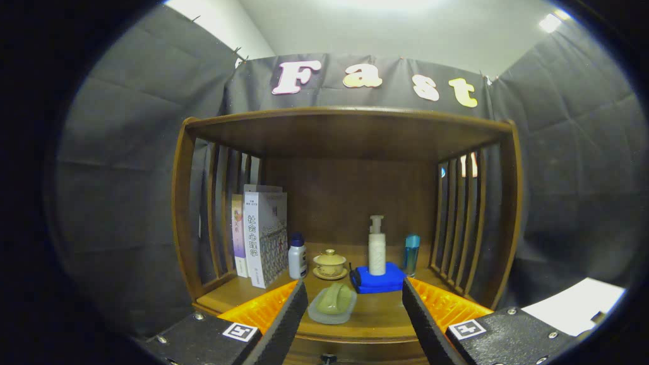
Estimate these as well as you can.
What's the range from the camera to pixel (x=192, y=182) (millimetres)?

843 millimetres

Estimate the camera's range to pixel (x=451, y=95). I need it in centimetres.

95.6 centimetres

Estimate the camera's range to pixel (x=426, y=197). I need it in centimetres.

54.6 centimetres

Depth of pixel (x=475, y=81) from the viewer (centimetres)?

96.6 centimetres

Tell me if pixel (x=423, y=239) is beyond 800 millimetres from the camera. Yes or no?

no

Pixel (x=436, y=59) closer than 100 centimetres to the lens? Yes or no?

no

